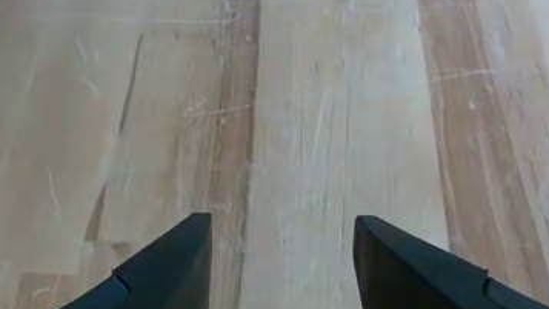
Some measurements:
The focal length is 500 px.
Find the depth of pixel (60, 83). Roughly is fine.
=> 22 cm.
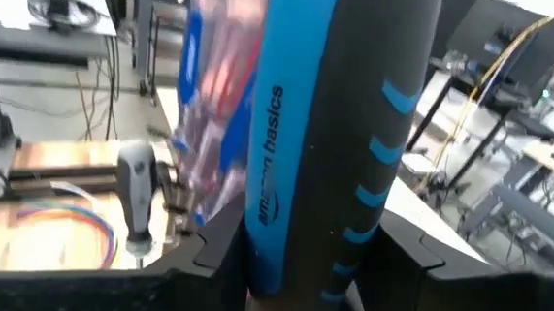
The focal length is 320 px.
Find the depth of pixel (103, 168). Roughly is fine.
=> 68 cm.
